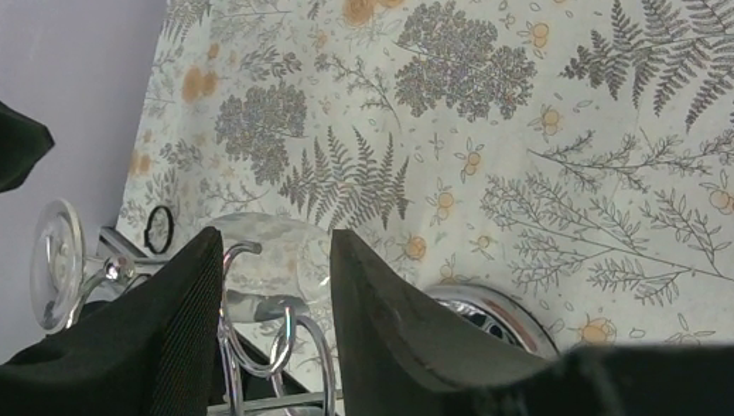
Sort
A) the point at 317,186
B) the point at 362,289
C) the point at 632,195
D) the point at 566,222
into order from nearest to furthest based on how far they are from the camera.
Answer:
the point at 362,289
the point at 632,195
the point at 566,222
the point at 317,186

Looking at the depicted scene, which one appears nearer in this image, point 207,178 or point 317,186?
point 317,186

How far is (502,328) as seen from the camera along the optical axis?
0.407m

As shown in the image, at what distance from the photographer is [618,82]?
1.259ft

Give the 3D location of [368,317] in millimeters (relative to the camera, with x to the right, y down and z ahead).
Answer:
(0, 16, 93)

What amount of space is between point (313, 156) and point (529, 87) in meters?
0.213

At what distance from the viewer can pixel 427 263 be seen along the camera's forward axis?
1.537 ft

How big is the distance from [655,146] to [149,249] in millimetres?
598

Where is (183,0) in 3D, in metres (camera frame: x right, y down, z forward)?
(-0.239, -0.270, 0.755)

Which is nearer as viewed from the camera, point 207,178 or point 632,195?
point 632,195

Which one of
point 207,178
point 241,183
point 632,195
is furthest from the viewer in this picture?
point 207,178

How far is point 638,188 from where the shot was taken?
0.373m

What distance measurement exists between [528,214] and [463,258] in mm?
58

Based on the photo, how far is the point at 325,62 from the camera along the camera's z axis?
0.561 m

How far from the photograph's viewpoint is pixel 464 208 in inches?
17.72

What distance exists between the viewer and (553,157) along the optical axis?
409mm

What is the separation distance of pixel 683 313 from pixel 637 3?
179 mm

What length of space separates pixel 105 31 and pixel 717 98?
2.338 feet

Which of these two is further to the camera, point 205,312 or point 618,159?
point 618,159

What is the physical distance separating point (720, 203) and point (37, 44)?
29.21 inches

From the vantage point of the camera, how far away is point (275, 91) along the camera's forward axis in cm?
60.9

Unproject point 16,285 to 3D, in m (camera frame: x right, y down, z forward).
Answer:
(-0.483, 0.108, 0.792)

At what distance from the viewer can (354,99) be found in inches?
20.97
